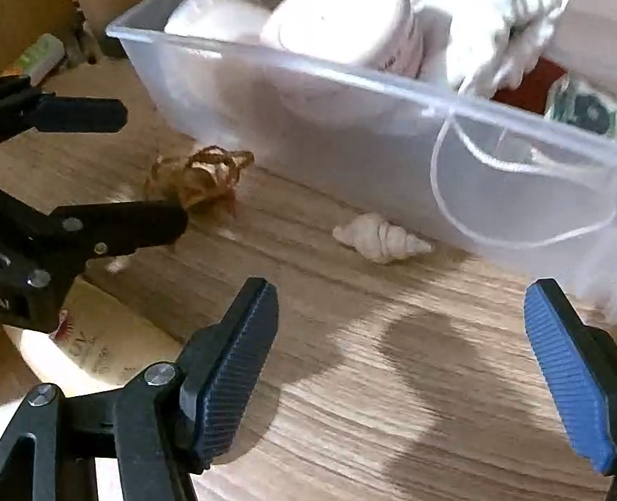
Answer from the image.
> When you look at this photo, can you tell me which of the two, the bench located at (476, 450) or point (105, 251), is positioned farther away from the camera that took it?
point (105, 251)
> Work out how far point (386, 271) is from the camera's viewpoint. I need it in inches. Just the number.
6.4
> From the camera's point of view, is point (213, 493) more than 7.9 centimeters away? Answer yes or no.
yes
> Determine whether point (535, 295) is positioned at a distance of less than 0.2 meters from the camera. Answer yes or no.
yes
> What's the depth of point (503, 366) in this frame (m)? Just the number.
0.130
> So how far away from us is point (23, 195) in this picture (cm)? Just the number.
25.8
